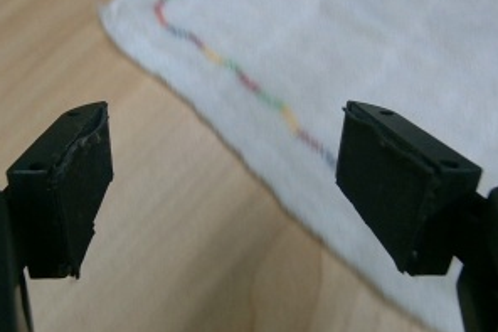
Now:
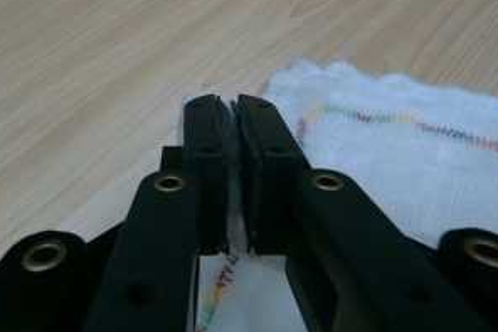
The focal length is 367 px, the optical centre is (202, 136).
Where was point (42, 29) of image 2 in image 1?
out of view
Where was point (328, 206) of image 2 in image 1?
on the gripper
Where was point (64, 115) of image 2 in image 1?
out of view
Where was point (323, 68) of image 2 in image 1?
out of view
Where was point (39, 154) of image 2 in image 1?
out of view
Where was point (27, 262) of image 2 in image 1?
on the gripper
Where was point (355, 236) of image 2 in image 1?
on the gripper
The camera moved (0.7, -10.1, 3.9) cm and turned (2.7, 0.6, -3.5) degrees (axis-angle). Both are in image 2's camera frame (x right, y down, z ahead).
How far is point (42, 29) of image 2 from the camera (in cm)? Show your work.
Same point in image 1: out of view, so can't triangulate
Depth ≈ 23.6 cm
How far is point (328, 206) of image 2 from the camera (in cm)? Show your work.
Same point in image 1: it moves with the camera, so can't triangulate
Depth ≈ 6.6 cm
